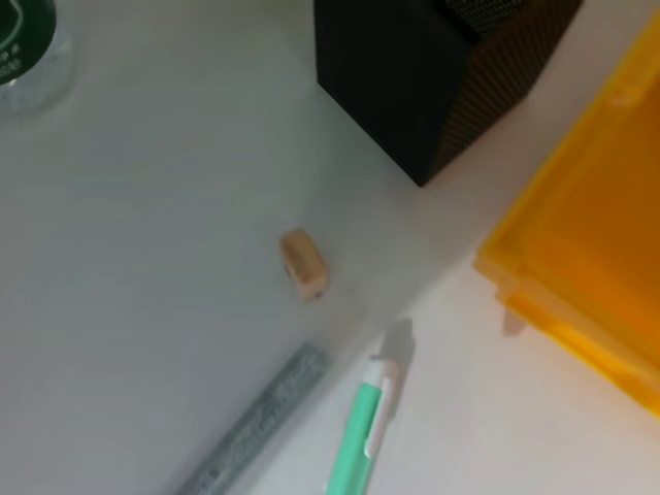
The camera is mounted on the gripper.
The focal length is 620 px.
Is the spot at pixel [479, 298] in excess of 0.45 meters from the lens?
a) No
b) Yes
a) No
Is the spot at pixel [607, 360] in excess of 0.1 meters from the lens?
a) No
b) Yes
b) Yes
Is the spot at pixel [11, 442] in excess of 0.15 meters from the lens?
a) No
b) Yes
b) Yes
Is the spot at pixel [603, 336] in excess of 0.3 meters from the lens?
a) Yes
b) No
b) No
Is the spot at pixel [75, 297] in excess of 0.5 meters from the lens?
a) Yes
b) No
b) No
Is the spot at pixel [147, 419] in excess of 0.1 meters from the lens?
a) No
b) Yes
b) Yes
